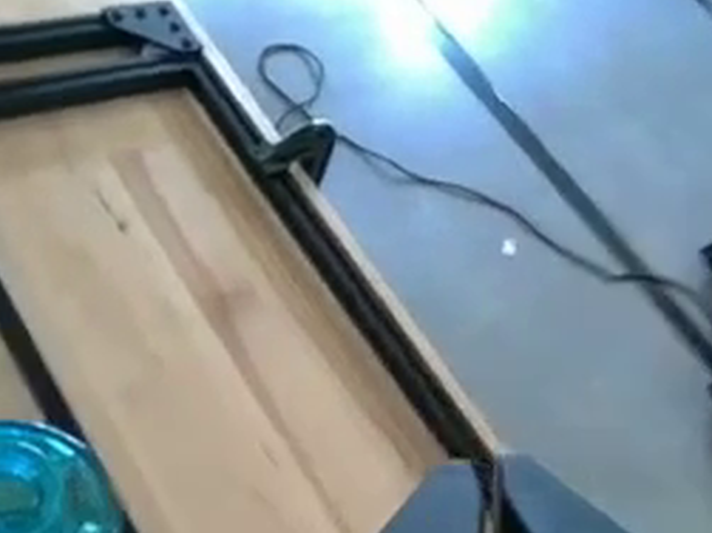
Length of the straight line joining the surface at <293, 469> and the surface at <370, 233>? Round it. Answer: 1.4 meters.
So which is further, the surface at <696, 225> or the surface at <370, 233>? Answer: The surface at <696, 225>.
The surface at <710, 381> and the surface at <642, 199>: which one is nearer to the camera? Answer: The surface at <710, 381>.
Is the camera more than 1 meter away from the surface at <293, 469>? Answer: No.
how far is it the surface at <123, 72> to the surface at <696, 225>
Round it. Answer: 1.9 meters.
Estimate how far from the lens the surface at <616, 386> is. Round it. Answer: 1.9 meters.
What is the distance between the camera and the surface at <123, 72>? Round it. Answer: 0.7 meters.
